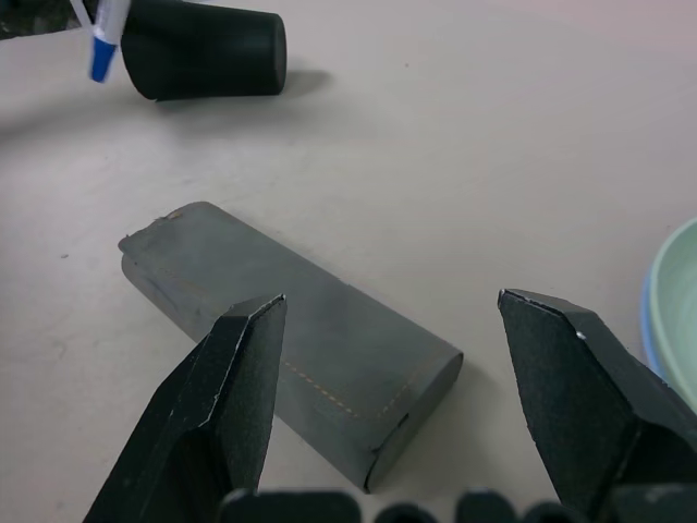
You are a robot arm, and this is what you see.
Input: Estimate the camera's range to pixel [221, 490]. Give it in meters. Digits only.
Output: 0.062
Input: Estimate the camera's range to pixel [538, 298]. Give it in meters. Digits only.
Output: 0.085
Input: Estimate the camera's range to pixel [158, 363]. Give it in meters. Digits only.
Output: 0.137
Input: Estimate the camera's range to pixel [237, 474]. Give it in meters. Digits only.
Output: 0.065
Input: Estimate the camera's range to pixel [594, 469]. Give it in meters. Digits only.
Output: 0.062
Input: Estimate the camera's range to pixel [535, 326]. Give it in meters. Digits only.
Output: 0.081
